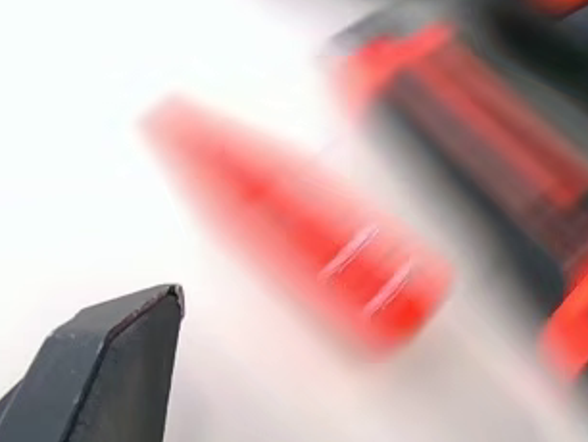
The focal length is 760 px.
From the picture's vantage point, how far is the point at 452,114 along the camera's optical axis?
0.627 ft

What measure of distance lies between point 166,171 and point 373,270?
0.204 ft

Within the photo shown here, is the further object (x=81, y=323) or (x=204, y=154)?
(x=204, y=154)

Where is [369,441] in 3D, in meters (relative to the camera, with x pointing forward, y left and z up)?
(0.140, -0.014, -0.041)

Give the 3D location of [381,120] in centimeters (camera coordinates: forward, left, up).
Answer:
(20.6, -2.4, 2.7)

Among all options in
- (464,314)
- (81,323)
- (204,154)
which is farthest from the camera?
(204,154)

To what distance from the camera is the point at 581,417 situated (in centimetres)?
14.2

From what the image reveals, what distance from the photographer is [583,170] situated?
175mm

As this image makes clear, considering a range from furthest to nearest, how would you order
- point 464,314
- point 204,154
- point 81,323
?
point 204,154 → point 464,314 → point 81,323

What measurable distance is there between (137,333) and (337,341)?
7.6 centimetres

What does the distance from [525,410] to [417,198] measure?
2.40 inches

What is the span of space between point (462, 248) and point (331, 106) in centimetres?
6.1

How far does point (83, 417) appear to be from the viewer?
0.067 m

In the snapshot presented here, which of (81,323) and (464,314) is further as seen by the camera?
(464,314)

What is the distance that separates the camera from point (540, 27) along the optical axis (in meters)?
0.213

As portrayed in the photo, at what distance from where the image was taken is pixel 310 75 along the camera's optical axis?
0.222 meters

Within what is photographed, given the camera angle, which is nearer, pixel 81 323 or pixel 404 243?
pixel 81 323

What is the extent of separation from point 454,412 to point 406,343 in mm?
18

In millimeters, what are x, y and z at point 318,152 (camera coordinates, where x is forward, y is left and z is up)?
(198, -6, 17)

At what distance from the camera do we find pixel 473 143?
18.3 centimetres

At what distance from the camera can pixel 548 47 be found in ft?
0.699

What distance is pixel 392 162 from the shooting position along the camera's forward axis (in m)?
0.194
